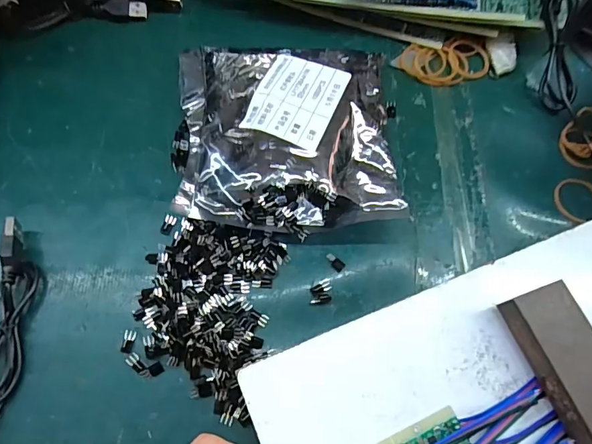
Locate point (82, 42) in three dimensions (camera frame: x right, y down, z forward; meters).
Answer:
(-0.157, -0.132, 0.308)

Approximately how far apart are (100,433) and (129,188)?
0.142 meters

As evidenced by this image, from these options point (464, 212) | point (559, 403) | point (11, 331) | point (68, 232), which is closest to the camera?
point (559, 403)

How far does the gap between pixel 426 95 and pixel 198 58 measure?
163mm

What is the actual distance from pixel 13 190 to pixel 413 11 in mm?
297

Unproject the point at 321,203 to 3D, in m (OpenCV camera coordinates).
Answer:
(0.015, -0.011, 0.260)

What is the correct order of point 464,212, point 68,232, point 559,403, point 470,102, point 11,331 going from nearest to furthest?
point 559,403
point 11,331
point 68,232
point 464,212
point 470,102

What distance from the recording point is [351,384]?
0.205m

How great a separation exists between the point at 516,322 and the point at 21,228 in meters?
0.278

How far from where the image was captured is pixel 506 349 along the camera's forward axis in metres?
0.217

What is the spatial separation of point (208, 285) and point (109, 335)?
0.061m

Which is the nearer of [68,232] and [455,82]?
[68,232]

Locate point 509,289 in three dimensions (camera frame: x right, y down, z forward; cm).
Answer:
(11.1, 3.5, 23.1)

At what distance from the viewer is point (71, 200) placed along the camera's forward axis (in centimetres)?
26.5

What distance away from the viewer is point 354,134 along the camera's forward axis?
0.264m

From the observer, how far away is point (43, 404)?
22.2 cm

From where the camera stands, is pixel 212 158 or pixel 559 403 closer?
pixel 559 403

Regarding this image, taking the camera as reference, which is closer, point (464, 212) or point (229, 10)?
point (464, 212)

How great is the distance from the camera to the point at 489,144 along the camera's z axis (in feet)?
0.991

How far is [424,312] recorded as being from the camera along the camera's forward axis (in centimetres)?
22.1

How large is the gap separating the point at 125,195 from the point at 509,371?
0.236 meters

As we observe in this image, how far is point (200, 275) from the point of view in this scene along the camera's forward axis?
24.8 centimetres

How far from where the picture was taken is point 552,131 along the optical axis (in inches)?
12.07
